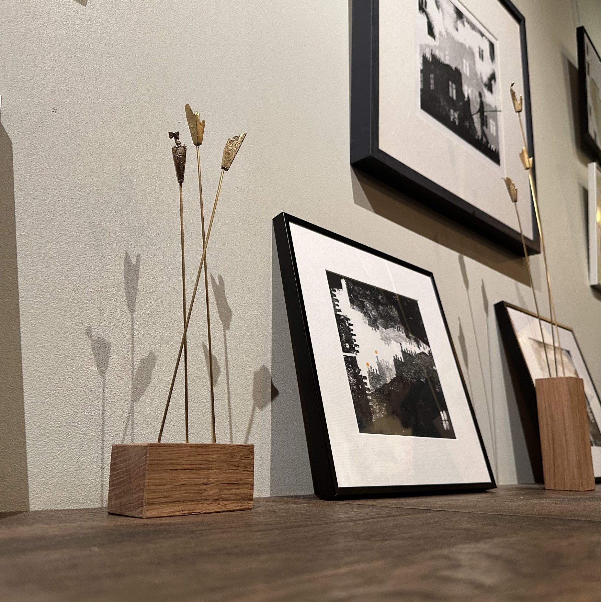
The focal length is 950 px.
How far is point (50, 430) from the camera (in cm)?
66.6
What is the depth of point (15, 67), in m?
0.692
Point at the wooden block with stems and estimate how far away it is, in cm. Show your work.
Location: (180, 479)
Endpoints: (109, 483), (253, 475)
Size in the image = sqrt((253 - 109)^2 + (483 - 475)^2) = 144 px
Actual size: about 9.6 cm
Distance from the camera = focal length * actual size / size in the image = 950 * 9.6 / 144 = 63.3 cm
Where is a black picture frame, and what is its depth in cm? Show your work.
Location: (311, 376)
Endpoints: (277, 215), (388, 494)
Size in the image = sqrt((388 - 277)^2 + (494 - 215)^2) = 300 px
Actual size: about 24.5 cm
Distance from the camera = focal length * actual size / size in the image = 950 * 24.5 / 300 = 77.6 cm
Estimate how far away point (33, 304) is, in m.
0.673
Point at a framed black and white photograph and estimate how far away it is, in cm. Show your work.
Location: (374, 369)
Endpoints: (290, 215), (427, 490)
Size in the image = sqrt((427 - 290)^2 + (490 - 215)^2) = 307 px
Actual size: about 27.2 cm
Distance from the camera = focal length * actual size / size in the image = 950 * 27.2 / 307 = 84.2 cm
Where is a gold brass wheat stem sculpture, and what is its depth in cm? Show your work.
Location: (197, 142)
Endpoints: (187, 104), (214, 441)
Size in the image = sqrt((214 - 187)^2 + (441 - 104)^2) = 338 px
Actual size: about 25.1 cm
Distance from the camera = focal length * actual size / size in the image = 950 * 25.1 / 338 = 70.5 cm
